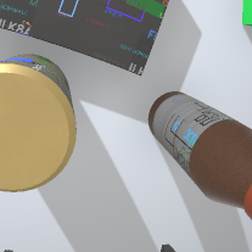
nearest to cam (the bottle near (223, 158)|pixel (195, 5)): bottle near (223, 158)
which farther pixel (216, 128) vs pixel (236, 188): pixel (216, 128)
pixel (216, 128) → the can near (12, 123) length (mm): 121
pixel (123, 50) depth (mm): 212
depth of pixel (161, 61) (mm): 253
